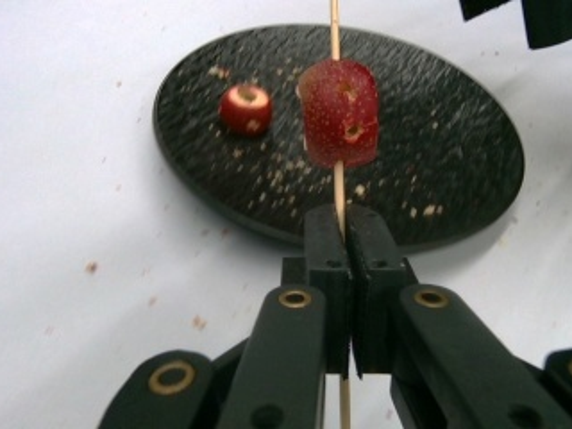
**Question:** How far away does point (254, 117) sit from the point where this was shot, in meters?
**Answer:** 0.211 m from the camera.

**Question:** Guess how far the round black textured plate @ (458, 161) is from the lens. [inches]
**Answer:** The round black textured plate @ (458, 161) sits about 8.5 in away.

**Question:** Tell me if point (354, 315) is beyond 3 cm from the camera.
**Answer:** Yes

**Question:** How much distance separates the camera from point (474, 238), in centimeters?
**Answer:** About 19.6 cm.

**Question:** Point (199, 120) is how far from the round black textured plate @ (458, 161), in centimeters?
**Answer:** About 14.7 cm apart.

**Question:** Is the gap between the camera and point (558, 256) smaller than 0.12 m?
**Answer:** No

